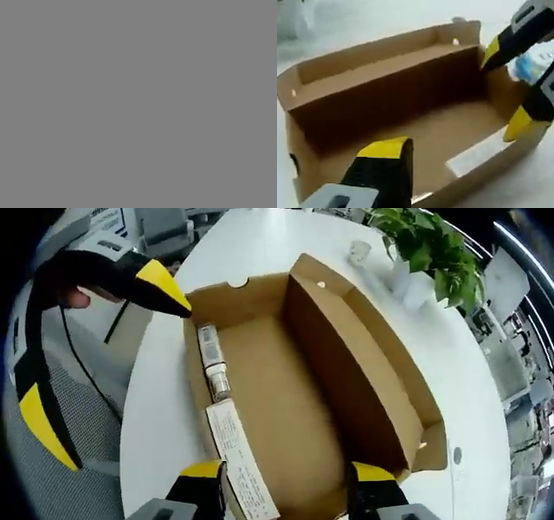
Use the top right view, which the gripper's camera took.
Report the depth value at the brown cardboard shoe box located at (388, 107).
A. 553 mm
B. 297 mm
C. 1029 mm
B.
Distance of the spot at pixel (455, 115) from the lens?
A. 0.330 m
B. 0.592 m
A.
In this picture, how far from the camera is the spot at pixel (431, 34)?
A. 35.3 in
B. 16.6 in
B.
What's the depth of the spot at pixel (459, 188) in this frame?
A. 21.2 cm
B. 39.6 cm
A.
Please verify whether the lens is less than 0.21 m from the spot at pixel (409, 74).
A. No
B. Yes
A.
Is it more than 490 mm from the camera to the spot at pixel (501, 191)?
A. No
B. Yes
A.
